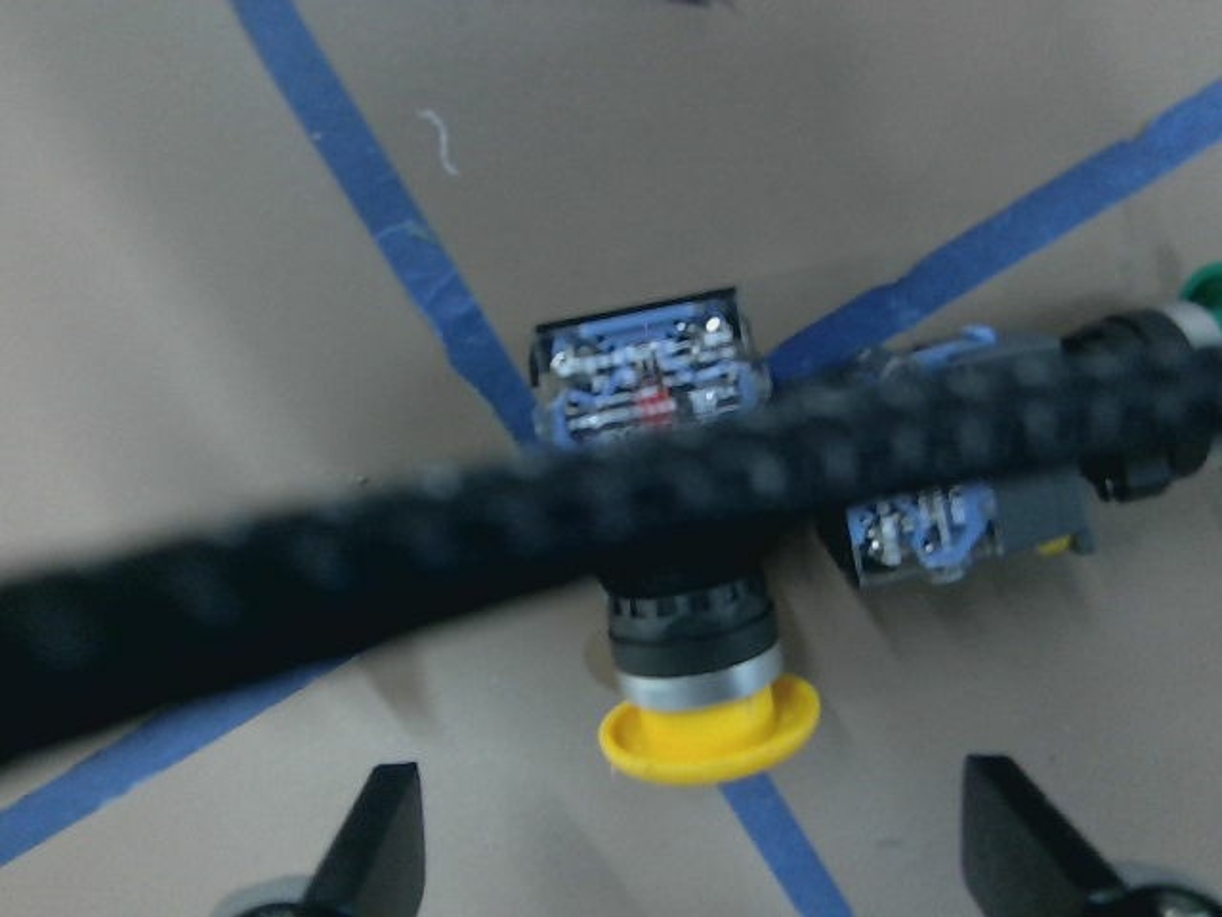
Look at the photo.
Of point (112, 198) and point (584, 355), point (584, 355) is higher.
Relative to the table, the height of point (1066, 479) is 30 mm.
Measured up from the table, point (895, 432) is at 27 mm.
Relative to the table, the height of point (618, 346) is 27 mm.
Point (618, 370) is 28 mm above the table.
